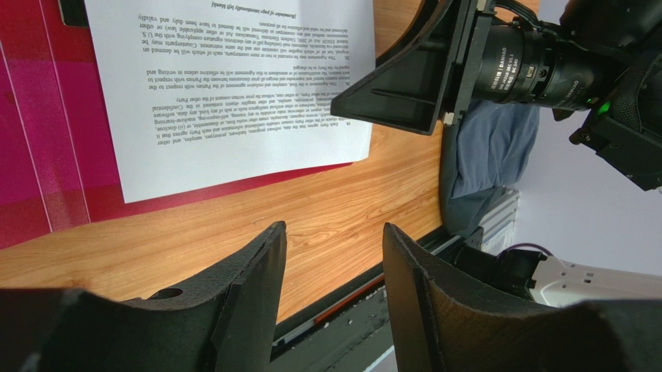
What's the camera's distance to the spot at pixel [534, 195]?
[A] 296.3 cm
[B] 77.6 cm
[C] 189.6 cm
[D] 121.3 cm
B
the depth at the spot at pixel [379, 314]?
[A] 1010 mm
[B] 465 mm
B
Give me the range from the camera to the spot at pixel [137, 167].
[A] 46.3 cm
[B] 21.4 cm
B
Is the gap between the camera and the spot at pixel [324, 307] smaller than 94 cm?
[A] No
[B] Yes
B
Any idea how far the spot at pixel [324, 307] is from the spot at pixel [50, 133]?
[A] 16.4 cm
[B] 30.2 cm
B
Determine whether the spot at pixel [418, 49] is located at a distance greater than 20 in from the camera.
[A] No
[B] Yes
A
